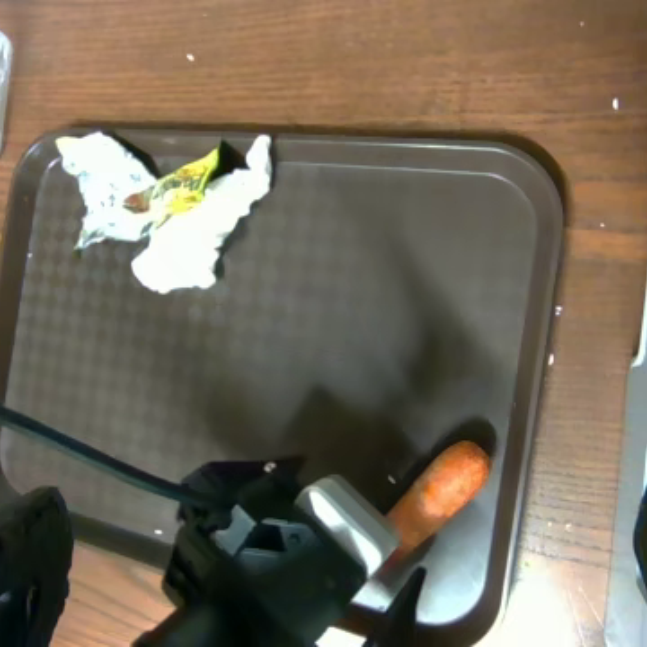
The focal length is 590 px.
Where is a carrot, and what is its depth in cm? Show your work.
Pixel: (455, 477)
Edges: (415, 482), (449, 516)
Size in pixels = √((449 − 415)² + (516 − 482)²) = 48 px
Real size ≈ 2.6 cm
Distance = focal length × real size ÷ size in pixels = 590 × 2.6 ÷ 48 = 32.0 cm
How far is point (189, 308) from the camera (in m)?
0.412
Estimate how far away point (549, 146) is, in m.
0.338
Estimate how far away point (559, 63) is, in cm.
33.8
